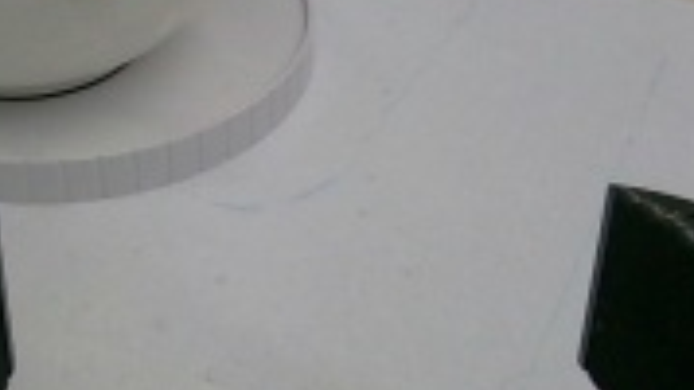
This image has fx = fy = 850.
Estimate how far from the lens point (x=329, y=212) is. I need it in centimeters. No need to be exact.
It's about 24cm away.
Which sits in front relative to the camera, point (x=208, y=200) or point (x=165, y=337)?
Point (x=165, y=337) is in front.
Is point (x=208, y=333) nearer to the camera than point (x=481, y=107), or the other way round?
That's point (x=208, y=333).
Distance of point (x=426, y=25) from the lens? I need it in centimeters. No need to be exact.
Estimated at 33cm.
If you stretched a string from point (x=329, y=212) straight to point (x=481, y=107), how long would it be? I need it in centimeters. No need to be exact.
About 7cm.
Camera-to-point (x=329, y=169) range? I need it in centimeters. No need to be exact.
The camera is 26cm from point (x=329, y=169).
